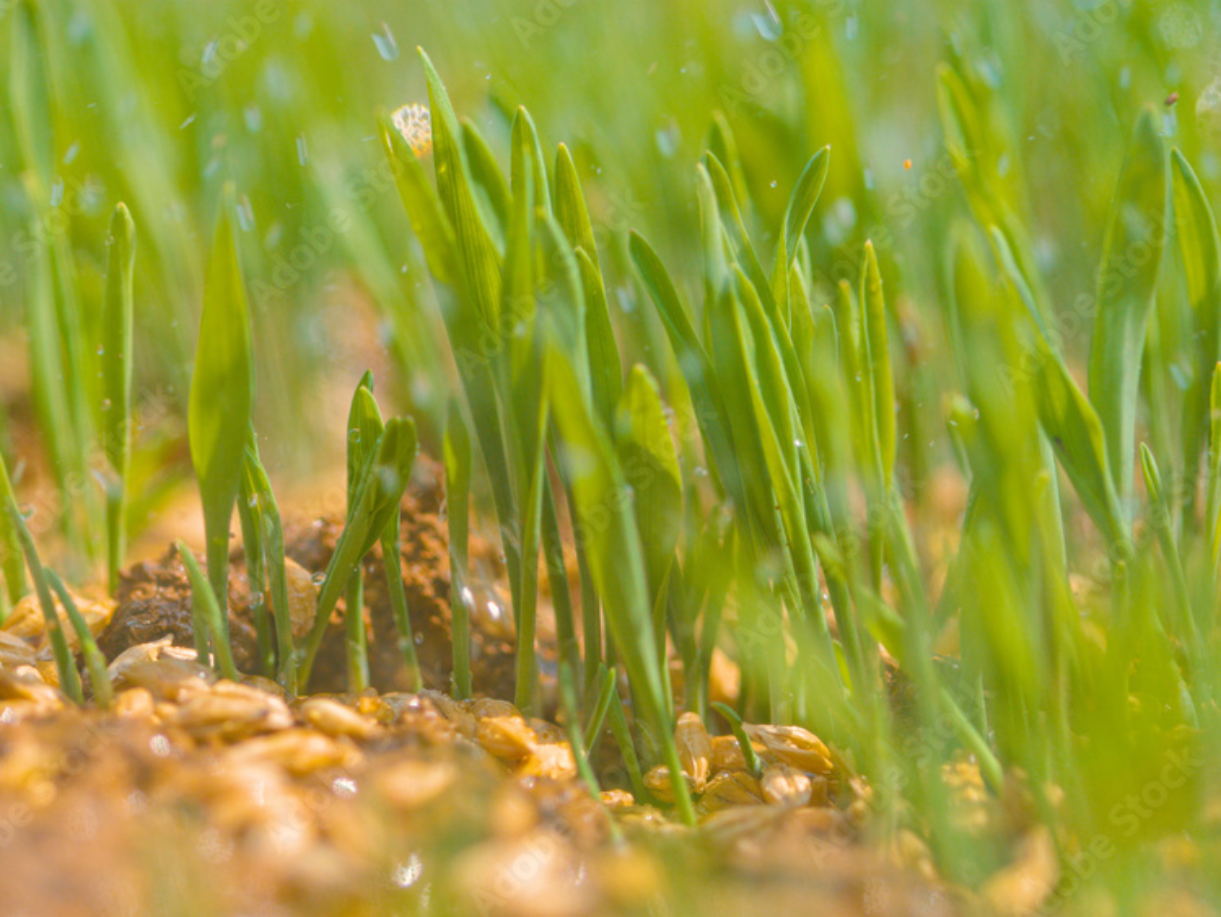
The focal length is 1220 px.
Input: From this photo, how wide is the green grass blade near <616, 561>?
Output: 0.004 meters
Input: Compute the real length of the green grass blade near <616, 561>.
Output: 0.040 meters
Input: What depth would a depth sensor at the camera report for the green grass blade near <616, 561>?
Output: 0.101 meters
